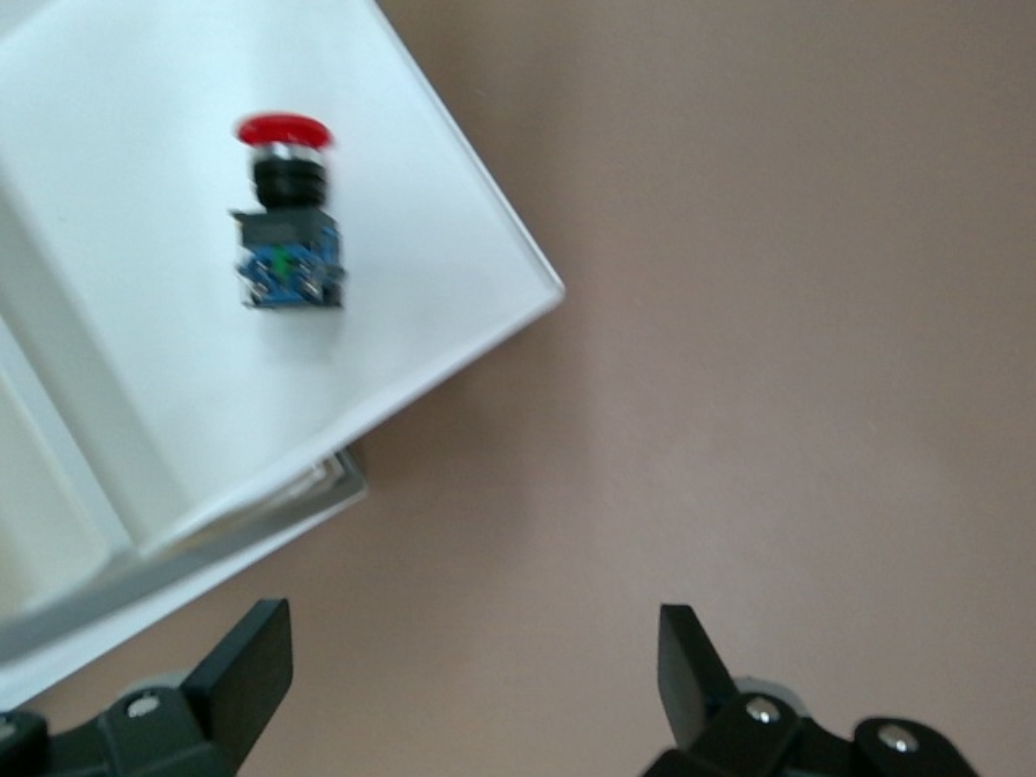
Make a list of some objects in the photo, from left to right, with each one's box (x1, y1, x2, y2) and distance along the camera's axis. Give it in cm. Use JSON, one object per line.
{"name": "white plastic tray", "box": [0, 0, 563, 618], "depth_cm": 29.6}
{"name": "red emergency stop button", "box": [236, 113, 332, 151], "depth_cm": 25.4}

